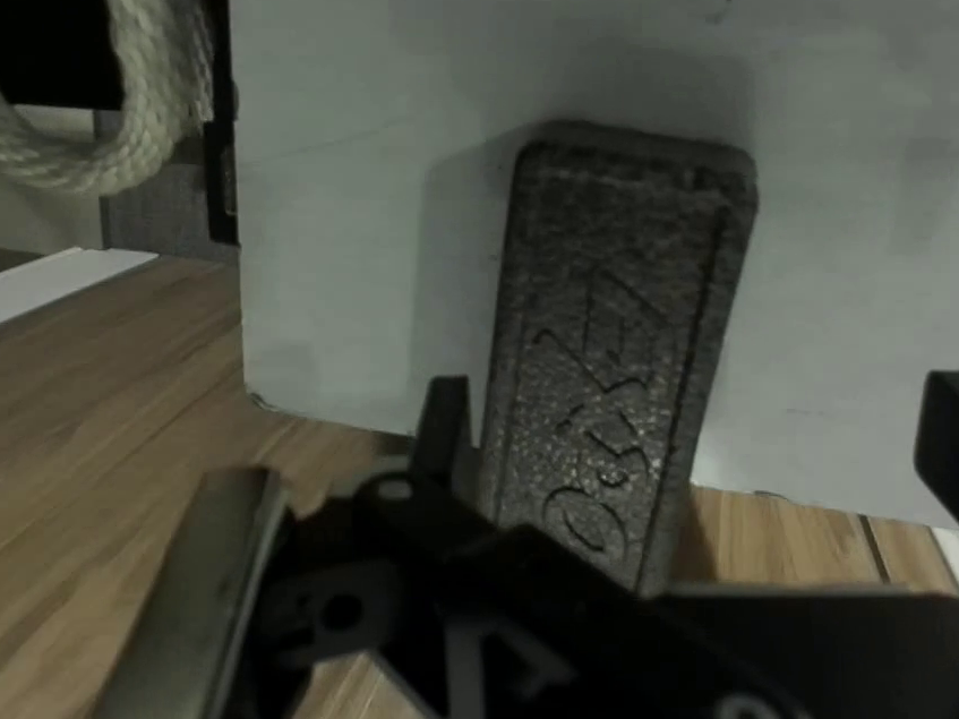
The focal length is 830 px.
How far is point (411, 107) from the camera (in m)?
0.199
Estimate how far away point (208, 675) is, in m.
0.081
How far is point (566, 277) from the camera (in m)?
0.177
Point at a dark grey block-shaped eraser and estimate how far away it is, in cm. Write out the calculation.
Location: (634, 203)
Edge pixels: (496, 326), (712, 377)
Apparent size = sqrt((712 - 496)^2 + (377 - 326)^2) = 222 px
Actual size: about 4.9 cm
Depth = focal length * actual size / apparent size = 830 * 4.9 / 222 = 18.3 cm
